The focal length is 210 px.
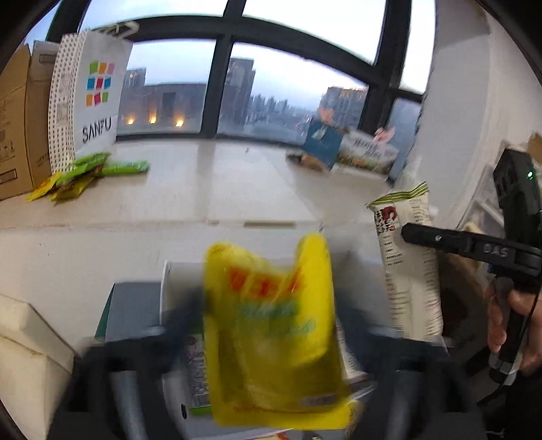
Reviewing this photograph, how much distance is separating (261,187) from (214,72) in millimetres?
525

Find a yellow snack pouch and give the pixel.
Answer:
[271, 325]

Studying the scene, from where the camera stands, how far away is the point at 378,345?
6.2 centimetres

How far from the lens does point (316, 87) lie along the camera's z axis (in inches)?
27.39

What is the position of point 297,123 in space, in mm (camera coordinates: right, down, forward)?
(126, -469, 785)

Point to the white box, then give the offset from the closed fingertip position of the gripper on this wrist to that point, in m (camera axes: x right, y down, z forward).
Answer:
[166, 288], offset (-0.115, 0.026, 0.082)

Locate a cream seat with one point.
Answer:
(26, 338)

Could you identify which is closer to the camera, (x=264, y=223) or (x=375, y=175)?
(x=264, y=223)

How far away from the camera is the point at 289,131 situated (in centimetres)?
80.0

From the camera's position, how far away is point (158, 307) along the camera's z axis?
296 millimetres

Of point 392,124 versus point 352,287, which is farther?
point 392,124

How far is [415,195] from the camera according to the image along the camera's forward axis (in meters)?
0.17

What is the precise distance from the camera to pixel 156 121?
0.62 meters

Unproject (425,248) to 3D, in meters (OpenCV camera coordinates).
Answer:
(0.153, 0.014, 0.159)

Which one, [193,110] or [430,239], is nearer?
[430,239]

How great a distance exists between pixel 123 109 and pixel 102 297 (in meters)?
0.67

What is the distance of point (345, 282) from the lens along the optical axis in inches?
13.32

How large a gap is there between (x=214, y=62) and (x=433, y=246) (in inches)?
31.89

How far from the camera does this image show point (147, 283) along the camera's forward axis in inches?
12.82

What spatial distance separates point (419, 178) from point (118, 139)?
1.15m
